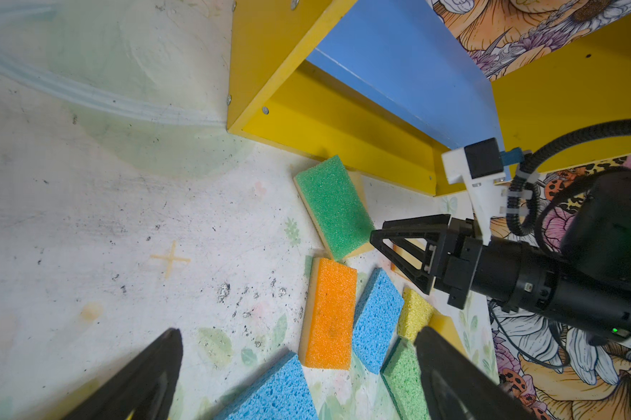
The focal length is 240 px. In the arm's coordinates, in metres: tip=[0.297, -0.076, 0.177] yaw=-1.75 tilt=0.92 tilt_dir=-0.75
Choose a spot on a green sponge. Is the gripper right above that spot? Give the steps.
Green sponge: pixel (400, 373)
Spot straight below the gripper: (193, 306)
Offset right in the image: about 0.299 m
Offset up in the image: about -0.107 m
Image right, in the arm's axes = (cos(yaw), sin(yaw)) = (cos(-1.75), sin(-1.75)) = (-0.178, -0.984)
Image up, in the arm's axes = (-sin(yaw), cos(yaw)) = (0.984, -0.178)
Move = offset right * image right + offset up * image up = 0.299 * (-0.178, -0.984) + (-0.107) * (0.984, -0.178) = (-0.159, -0.275) m
New position = tip + move = (0.297, -0.076) + (-0.159, -0.275) = (0.138, -0.351) m
Length of the move = sqrt((-0.159)^2 + (-0.275)^2) = 0.318 m
Lined up (within 0.02 m)? 0.318 >= 0.02, so no
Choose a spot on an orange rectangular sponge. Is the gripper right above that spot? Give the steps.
Orange rectangular sponge: pixel (329, 311)
Spot straight below the gripper: (193, 306)
Offset right in the image: about 0.155 m
Offset up in the image: about -0.015 m
Image right, in the arm's axes = (cos(yaw), sin(yaw)) = (cos(-1.75), sin(-1.75)) = (-0.178, -0.984)
Image up, in the arm's axes = (-sin(yaw), cos(yaw)) = (0.984, -0.178)
Move = offset right * image right + offset up * image up = 0.155 * (-0.178, -0.984) + (-0.015) * (0.984, -0.178) = (-0.042, -0.150) m
New position = tip + move = (0.297, -0.076) + (-0.042, -0.150) = (0.255, -0.226) m
Length of the move = sqrt((-0.042)^2 + (-0.150)^2) = 0.156 m
Lined up (within 0.02 m)? 0.156 >= 0.02, so no
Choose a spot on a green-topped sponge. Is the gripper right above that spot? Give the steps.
Green-topped sponge: pixel (329, 193)
Spot straight below the gripper: (193, 306)
Offset right in the image: about 0.146 m
Offset up in the image: about 0.121 m
Image right, in the arm's axes = (cos(yaw), sin(yaw)) = (cos(-1.75), sin(-1.75)) = (-0.178, -0.984)
Image up, in the arm's axes = (-sin(yaw), cos(yaw)) = (0.984, -0.178)
Move = offset right * image right + offset up * image up = 0.146 * (-0.178, -0.984) + 0.121 * (0.984, -0.178) = (0.093, -0.165) m
New position = tip + move = (0.297, -0.076) + (0.093, -0.165) = (0.390, -0.241) m
Length of the move = sqrt(0.093^2 + (-0.165)^2) = 0.189 m
Lined up (within 0.02 m)? 0.189 >= 0.02, so no
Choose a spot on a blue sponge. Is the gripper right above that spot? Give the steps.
Blue sponge: pixel (381, 302)
Spot straight below the gripper: (193, 306)
Offset right in the image: about 0.272 m
Offset up in the image: about -0.013 m
Image right, in the arm's axes = (cos(yaw), sin(yaw)) = (cos(-1.75), sin(-1.75)) = (-0.178, -0.984)
Image up, in the arm's axes = (-sin(yaw), cos(yaw)) = (0.984, -0.178)
Move = offset right * image right + offset up * image up = 0.272 * (-0.178, -0.984) + (-0.013) * (0.984, -0.178) = (-0.061, -0.265) m
New position = tip + move = (0.297, -0.076) + (-0.061, -0.265) = (0.236, -0.341) m
Length of the move = sqrt((-0.061)^2 + (-0.265)^2) = 0.272 m
Lined up (within 0.02 m)? 0.272 >= 0.02, so no
